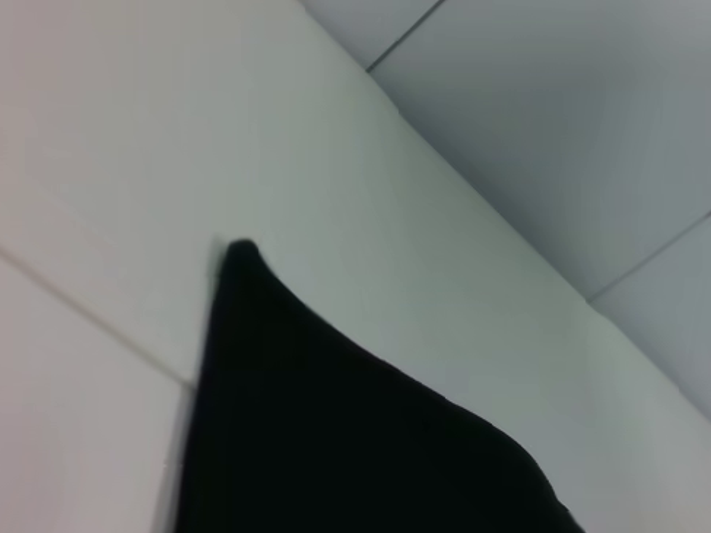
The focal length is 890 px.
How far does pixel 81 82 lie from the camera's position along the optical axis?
407 millimetres

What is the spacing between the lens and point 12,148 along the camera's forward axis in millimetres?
334

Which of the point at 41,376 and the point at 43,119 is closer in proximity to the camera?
the point at 41,376

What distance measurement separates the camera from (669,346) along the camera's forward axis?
3.417 feet

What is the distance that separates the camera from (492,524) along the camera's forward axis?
1.411 ft

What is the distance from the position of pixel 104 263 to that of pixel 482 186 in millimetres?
663

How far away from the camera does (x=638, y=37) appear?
0.87 metres

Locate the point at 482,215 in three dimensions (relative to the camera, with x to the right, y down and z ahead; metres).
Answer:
(0.124, -0.050, 0.863)

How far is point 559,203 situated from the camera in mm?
961

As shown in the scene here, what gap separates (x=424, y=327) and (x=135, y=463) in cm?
28.8

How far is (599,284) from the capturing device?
3.303 feet

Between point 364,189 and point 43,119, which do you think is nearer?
point 43,119

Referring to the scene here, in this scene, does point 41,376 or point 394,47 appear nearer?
point 41,376

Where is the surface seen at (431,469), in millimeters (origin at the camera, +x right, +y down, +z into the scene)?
(36, 95, 418)

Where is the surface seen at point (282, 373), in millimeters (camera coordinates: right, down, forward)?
(-30, 44, 371)

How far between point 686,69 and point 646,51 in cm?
4.8

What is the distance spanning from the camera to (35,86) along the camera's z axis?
376 mm

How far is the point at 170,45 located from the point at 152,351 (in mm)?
257

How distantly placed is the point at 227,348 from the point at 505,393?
27.4cm

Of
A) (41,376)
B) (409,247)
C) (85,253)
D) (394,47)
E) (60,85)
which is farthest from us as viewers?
(394,47)

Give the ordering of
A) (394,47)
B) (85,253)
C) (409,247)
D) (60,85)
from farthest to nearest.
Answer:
(394,47) → (409,247) → (60,85) → (85,253)

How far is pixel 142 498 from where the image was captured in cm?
27.0

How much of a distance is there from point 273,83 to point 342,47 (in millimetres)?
265
